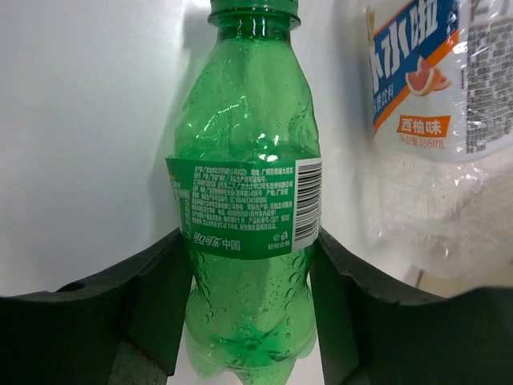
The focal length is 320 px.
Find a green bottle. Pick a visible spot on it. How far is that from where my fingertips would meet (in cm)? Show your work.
Where the fingertips would meet: pixel (251, 230), depth ≈ 14.9 cm
Green bottle: pixel (244, 168), depth ≈ 10.0 cm
Forward = object depth - fingertip depth = 10.0 - 14.9 = -4.9 cm
Right of the fingertips ≈ 0.0 cm
Down from the fingertips ≈ -2.6 cm
Total distance = sqrt(forward^2 + right^2 + down^2) = sqrt((-4.9)^2 + 0.0^2 + (-2.6)^2) = 5.5 cm
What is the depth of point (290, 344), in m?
0.126
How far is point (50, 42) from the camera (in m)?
0.126
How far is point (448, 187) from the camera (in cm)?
22.0
